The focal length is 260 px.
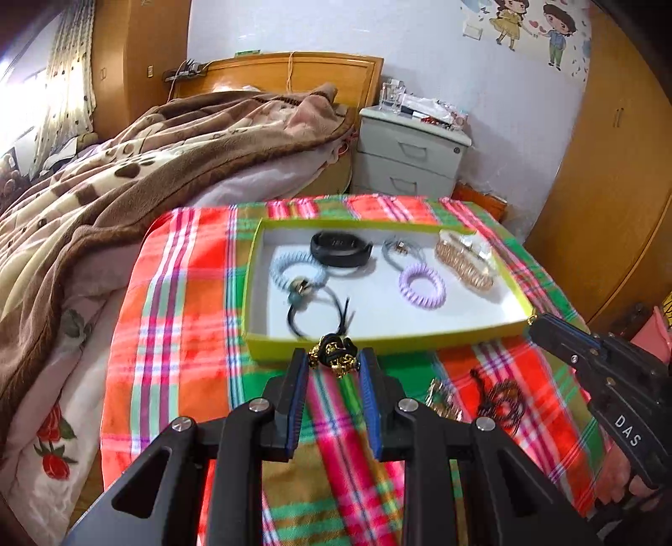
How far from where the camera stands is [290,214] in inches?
12.83

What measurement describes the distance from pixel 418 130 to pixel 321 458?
0.919m

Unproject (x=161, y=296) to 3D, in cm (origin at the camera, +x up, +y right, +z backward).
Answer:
(-0.8, -16.4, -20.8)

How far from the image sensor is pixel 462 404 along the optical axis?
6.86 inches

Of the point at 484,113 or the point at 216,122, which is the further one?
the point at 484,113

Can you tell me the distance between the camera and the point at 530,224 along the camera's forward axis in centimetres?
111.9

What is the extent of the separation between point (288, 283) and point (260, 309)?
37 millimetres

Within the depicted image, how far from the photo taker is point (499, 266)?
0.263 m

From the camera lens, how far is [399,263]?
28.2 cm

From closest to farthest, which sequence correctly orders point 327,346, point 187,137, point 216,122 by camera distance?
point 327,346 → point 187,137 → point 216,122

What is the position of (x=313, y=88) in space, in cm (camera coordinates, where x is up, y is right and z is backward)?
(101.4, -9.7, -101.8)

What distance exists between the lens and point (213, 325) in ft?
0.660

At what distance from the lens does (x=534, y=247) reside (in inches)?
42.77

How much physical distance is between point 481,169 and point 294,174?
3.404ft

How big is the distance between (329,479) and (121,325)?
22.3cm

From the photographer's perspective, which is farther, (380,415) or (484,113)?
(484,113)

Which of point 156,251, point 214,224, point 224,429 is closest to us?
point 224,429

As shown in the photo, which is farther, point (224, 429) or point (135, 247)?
point (135, 247)

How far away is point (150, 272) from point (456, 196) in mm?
1159

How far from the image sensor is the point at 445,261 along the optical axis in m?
0.284

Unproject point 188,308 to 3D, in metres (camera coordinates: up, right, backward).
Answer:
(-0.018, -0.130, -0.207)

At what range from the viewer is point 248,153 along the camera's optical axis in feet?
1.609

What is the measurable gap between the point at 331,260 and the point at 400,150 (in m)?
0.755
